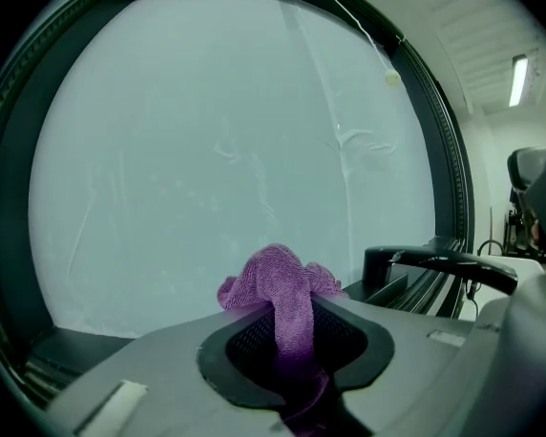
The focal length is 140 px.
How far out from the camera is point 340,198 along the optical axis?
0.152 m

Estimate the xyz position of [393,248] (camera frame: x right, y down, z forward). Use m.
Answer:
(0.105, 0.026, 0.100)

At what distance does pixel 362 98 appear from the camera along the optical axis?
0.173m

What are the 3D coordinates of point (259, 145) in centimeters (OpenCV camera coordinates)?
(-1.3, -6.7, 12.5)

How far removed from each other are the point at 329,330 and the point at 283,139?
6.34 inches

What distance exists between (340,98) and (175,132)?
0.688ft

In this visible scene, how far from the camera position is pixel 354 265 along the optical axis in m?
0.160

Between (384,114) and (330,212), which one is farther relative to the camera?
(384,114)

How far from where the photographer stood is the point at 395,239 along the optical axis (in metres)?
0.191

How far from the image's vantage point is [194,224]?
0.110 m

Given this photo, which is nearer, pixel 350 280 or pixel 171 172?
pixel 171 172

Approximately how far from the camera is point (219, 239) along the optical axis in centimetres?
11.6

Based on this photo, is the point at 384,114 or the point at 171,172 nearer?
the point at 171,172

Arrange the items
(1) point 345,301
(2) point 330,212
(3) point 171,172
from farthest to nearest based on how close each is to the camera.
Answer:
(2) point 330,212, (3) point 171,172, (1) point 345,301

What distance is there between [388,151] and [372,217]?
0.127 metres

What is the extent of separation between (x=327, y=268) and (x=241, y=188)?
0.402 feet

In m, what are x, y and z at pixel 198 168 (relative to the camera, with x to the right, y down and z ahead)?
(-0.062, -0.042, 0.110)

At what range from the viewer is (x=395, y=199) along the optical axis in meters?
0.190

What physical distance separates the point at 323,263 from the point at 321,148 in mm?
127

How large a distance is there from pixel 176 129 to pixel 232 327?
0.154m

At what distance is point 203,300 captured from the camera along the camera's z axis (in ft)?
0.362

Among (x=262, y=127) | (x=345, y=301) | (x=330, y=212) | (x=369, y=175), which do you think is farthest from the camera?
(x=369, y=175)

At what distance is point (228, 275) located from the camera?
0.117 metres
